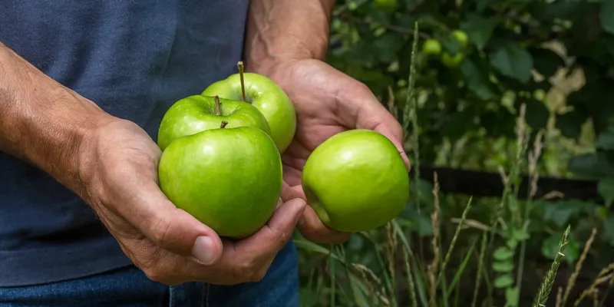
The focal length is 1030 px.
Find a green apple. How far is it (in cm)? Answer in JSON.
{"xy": [224, 177], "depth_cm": 69.7}
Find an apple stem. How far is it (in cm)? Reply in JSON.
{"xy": [241, 77], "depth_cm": 80.4}
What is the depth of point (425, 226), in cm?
108.9
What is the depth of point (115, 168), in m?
0.651
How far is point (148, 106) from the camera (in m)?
0.801
